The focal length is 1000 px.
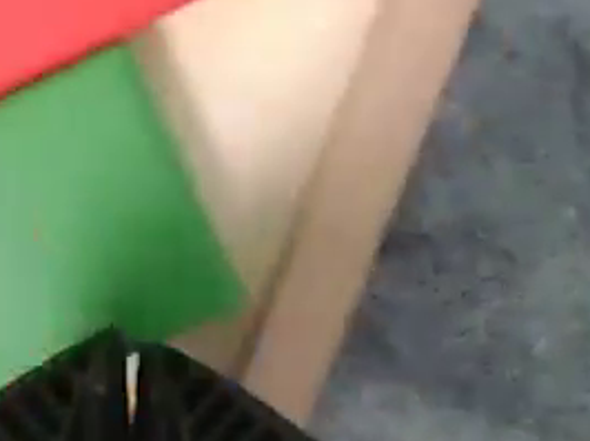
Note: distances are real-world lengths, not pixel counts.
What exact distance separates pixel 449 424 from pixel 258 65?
5.6 centimetres

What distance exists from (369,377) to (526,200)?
0.104 ft

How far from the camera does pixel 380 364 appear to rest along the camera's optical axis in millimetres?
141

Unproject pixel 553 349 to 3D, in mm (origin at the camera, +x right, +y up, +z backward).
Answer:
(35, -17, -143)

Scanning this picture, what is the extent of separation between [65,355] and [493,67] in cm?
6.6

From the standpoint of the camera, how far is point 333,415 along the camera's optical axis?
5.57 inches

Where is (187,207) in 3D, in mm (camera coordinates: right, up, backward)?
(-13, 2, -124)

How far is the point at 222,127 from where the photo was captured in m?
0.128

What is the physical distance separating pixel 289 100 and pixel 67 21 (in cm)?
3.0

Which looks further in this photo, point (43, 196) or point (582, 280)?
point (582, 280)

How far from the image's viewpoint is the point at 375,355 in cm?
14.1

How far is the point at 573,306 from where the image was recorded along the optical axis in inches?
5.60

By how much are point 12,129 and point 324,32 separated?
0.135 feet

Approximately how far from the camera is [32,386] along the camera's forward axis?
0.109 meters

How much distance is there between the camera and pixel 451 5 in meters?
0.124

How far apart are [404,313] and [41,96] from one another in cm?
5.7

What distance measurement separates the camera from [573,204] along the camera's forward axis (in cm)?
14.0

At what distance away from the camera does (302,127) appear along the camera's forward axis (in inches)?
5.13

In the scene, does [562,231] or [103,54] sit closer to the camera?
[103,54]

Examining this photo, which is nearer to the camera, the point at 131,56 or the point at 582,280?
the point at 131,56

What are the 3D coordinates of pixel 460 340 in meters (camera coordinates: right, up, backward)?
(0.022, -0.016, -0.141)
